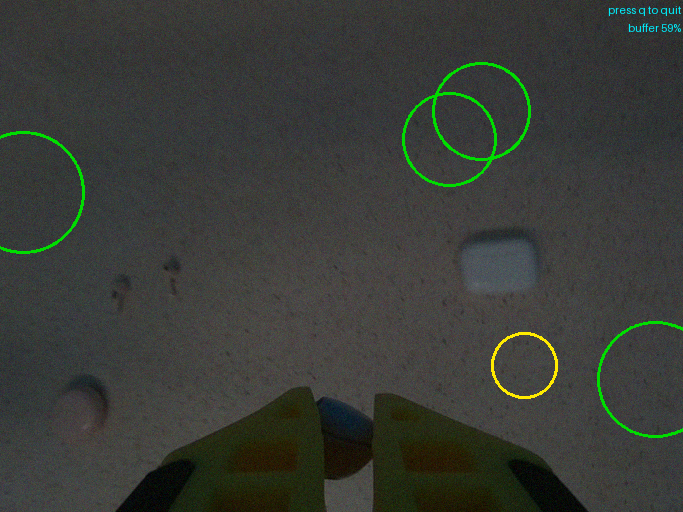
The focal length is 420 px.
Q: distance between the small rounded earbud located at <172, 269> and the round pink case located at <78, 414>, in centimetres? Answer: 15.4
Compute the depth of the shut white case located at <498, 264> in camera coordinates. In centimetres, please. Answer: 32.6
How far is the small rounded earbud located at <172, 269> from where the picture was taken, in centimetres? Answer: 39.4
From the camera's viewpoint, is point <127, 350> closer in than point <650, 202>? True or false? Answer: False
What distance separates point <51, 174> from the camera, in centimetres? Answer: 45.2
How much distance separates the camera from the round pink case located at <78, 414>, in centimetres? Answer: 37.4
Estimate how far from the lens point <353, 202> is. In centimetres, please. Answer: 38.1
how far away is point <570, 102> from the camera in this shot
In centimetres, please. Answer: 36.3
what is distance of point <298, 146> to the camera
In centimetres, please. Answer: 40.3
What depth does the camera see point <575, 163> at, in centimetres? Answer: 35.1
